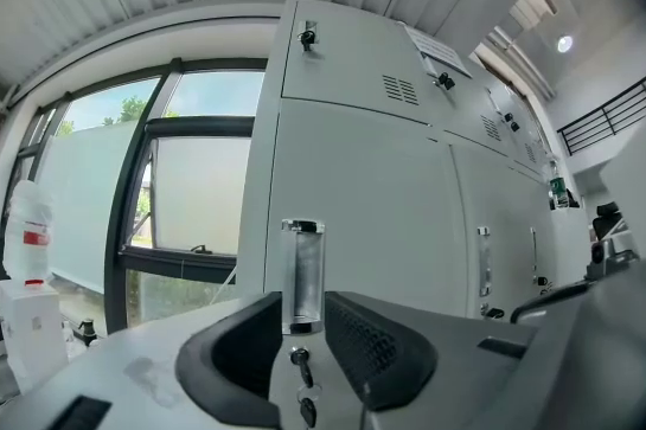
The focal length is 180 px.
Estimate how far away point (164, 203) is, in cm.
100.2
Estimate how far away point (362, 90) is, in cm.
25.3
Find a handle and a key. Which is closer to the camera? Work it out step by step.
Handle: pixel (304, 273), depth ~ 16.2 cm
Key: pixel (301, 359), depth ~ 13.3 cm
Comparison: 13.3 < 16.2
Answer: key
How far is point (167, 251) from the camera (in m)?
0.794
